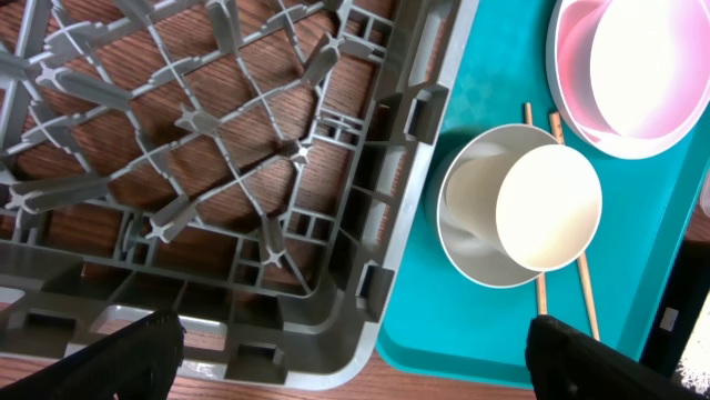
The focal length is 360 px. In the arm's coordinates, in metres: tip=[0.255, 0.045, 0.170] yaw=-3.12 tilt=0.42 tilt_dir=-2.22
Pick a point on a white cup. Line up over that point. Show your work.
White cup: at (550, 206)
Where the gripper would land: (292, 219)
Error right in the image ≈ 0.147 m
Error up in the image ≈ 0.016 m
Image right, in the arm's axes = (cos(yaw), sin(yaw)) = (cos(-3.12), sin(-3.12)) = (-1.000, -0.022)
Image up, in the arm's axes = (-sin(yaw), cos(yaw)) = (0.022, -1.000)
Move = error right × image right + error up × image up = 0.147 × (-1.000, -0.022) + 0.016 × (0.022, -1.000) = (-0.147, -0.019) m
New position = tip + move = (0.255, 0.045) + (-0.147, -0.019) = (0.108, 0.026) m
Distance to move = √((-0.147)² + (-0.019)²) = 0.148 m
Already lined up (within 0.02 m)? 0.148 ≥ 0.02, so no
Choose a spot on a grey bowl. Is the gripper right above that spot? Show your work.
Grey bowl: at (460, 222)
Where the gripper would land: (292, 219)
Error right in the image ≈ 0.116 m
Error up in the image ≈ -0.003 m
Image right, in the arm's axes = (cos(yaw), sin(yaw)) = (cos(-3.12), sin(-3.12)) = (-1.000, -0.022)
Image up, in the arm's axes = (-sin(yaw), cos(yaw)) = (0.022, -1.000)
Move = error right × image right + error up × image up = 0.116 × (-1.000, -0.022) + (-0.003) × (0.022, -1.000) = (-0.116, 0.000) m
New position = tip + move = (0.255, 0.045) + (-0.116, 0.000) = (0.139, 0.045) m
Distance to move = √((-0.116)² + 0.000²) = 0.116 m
Lined up (within 0.02 m)? 0.116 ≥ 0.02, so no
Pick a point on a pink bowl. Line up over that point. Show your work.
Pink bowl: at (626, 147)
Where the gripper would land: (292, 219)
Error right in the image ≈ 0.298 m
Error up in the image ≈ 0.054 m
Image right, in the arm's axes = (cos(yaw), sin(yaw)) = (cos(-3.12), sin(-3.12)) = (-1.000, -0.022)
Image up, in the arm's axes = (-sin(yaw), cos(yaw)) = (0.022, -1.000)
Move = error right × image right + error up × image up = 0.298 × (-1.000, -0.022) + 0.054 × (0.022, -1.000) = (-0.297, -0.061) m
New position = tip + move = (0.255, 0.045) + (-0.297, -0.061) = (-0.042, -0.016) m
Distance to move = √((-0.297)² + (-0.061)²) = 0.303 m
Already lined up (within 0.02 m)? 0.303 ≥ 0.02, so no
